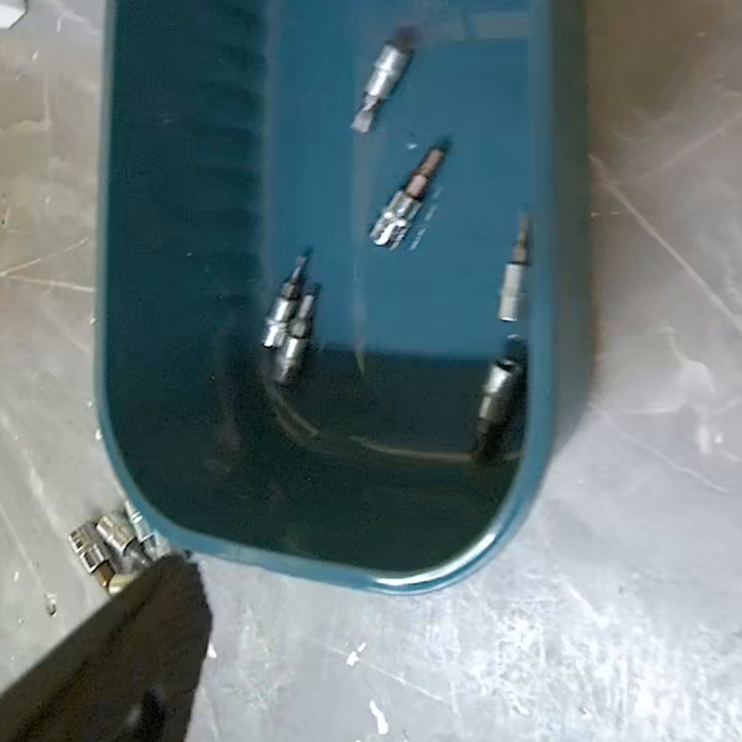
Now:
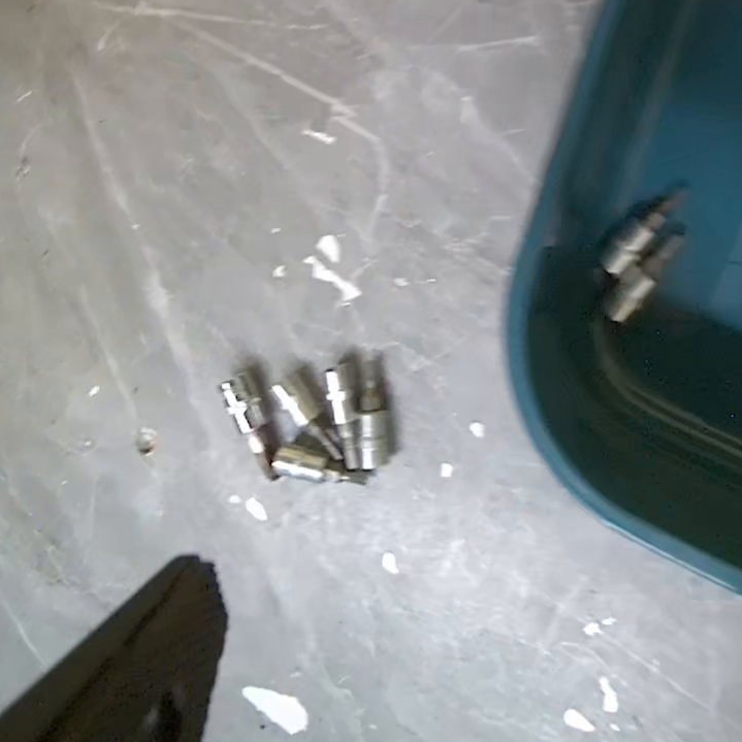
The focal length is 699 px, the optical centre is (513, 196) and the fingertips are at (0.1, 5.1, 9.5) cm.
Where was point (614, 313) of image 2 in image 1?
[278, 376]
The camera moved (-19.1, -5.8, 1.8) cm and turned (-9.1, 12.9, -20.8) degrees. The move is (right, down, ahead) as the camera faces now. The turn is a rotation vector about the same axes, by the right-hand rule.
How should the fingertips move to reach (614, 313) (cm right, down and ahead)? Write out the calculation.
In image 1: (278, 376)
Lens distortion: small
Without the rotation = (278, 376) rotated by (9.1, -12.9, 20.8) degrees = (59, 144)
Shift in x = 59 - 614 = -555 px
Pixels from centre = 59 - 513 = -454 px
Depth = (focal length × move right - pixels from centre × move ahead) / shift = (699 × (-19.1) - (-454) × 1.8) / (-555) = (-13350.9 - (-817.2)) / (-555) = -12533.7 / (-555) = 22.6 cm
Right of the camera ≈ 3.3 cm
Down from the camera ≈ 3.5 cm
From the fingertips = (right, down, depth) - fingertips = (3.3, 3.5, 22.6) - (0.1, 5.1, 9.5) = (3.2, -1.6, 13.1) cm
Would the fingertips close on that exact spot? no
